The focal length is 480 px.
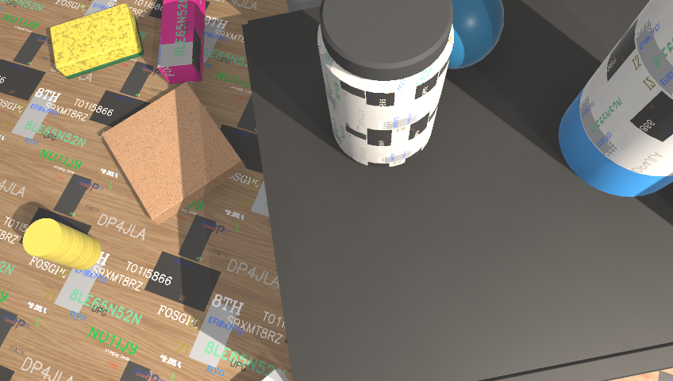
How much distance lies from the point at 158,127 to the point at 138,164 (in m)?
0.051

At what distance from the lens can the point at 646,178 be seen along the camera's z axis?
1.020 ft

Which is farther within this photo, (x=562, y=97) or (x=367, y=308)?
(x=562, y=97)

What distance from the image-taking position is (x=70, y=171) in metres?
0.585

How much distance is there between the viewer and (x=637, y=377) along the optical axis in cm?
46.2

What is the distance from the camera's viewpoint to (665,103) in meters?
0.248

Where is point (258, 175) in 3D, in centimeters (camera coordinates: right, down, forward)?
(-9.3, -1.8, 56.5)

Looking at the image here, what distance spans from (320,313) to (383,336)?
0.046 meters

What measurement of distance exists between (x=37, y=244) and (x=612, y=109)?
51.0 cm

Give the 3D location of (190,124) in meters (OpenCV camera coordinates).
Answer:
(-0.175, -0.079, 0.570)

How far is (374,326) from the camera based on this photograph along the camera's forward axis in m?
0.325

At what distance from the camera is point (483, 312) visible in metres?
0.323

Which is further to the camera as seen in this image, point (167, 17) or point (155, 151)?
point (167, 17)

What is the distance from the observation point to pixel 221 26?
64.3 centimetres

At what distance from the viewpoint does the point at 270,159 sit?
37.3 cm

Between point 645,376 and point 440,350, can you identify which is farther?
point 645,376

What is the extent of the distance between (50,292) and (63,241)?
0.095 meters

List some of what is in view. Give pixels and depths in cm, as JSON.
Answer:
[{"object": "cylinder", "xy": [61, 244], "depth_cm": 47.9}, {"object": "sponge", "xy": [96, 41], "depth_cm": 61.5}, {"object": "jar", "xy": [384, 74], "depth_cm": 24.8}, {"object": "box", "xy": [172, 152], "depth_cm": 55.9}]
